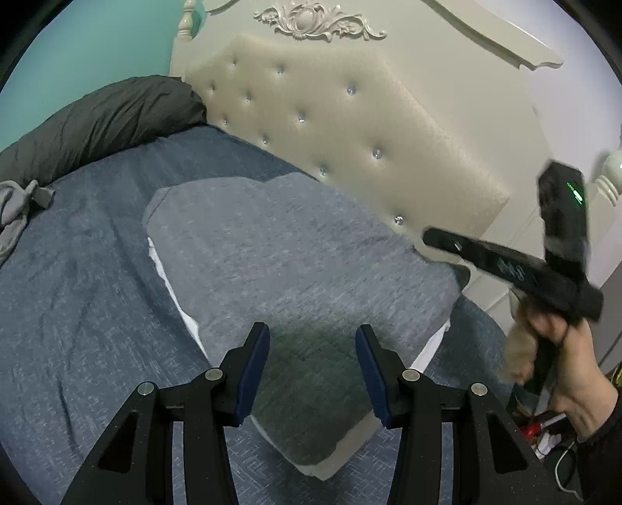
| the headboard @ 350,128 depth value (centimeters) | 41 |
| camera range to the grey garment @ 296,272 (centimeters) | 19 |
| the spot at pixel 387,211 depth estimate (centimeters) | 45 |
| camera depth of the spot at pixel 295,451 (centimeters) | 11 |
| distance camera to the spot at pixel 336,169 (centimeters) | 47 |
